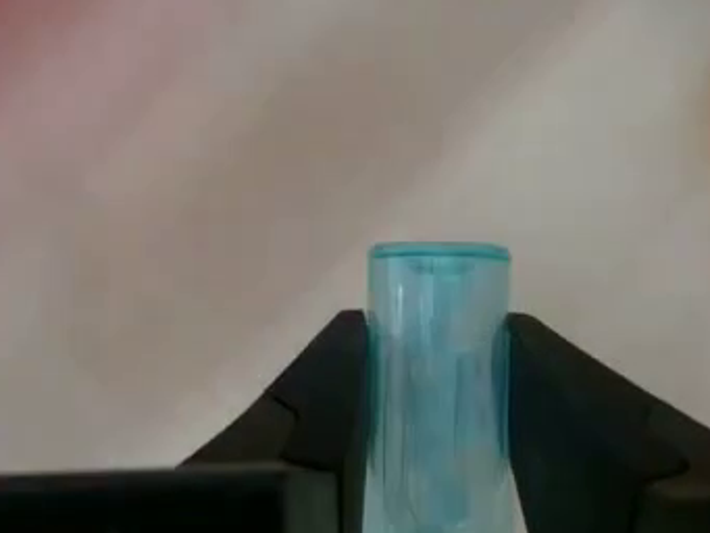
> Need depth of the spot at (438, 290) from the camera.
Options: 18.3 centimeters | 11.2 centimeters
11.2 centimeters
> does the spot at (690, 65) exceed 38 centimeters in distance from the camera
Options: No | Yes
No
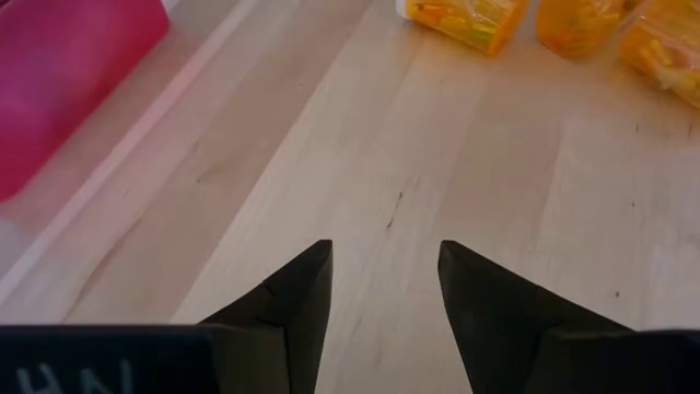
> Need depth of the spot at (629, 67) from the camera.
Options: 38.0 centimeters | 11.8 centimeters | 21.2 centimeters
21.2 centimeters
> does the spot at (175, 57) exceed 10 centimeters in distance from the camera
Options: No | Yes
Yes
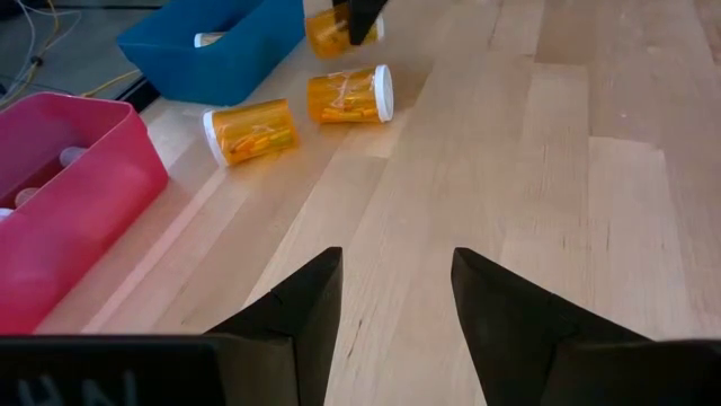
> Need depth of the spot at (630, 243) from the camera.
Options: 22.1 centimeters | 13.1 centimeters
22.1 centimeters
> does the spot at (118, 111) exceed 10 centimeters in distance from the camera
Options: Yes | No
Yes
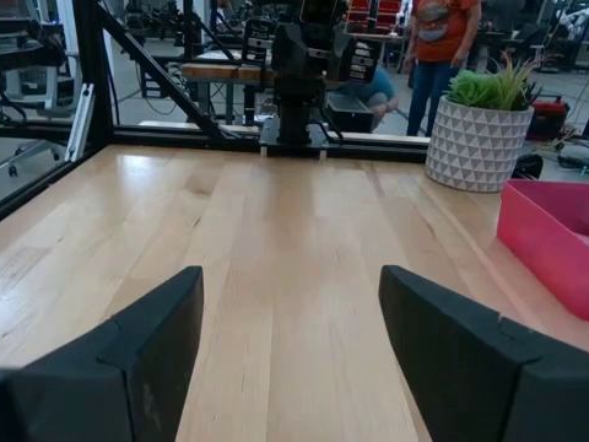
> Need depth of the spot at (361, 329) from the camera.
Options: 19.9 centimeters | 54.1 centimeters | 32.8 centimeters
32.8 centimeters
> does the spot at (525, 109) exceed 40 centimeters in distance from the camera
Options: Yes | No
Yes
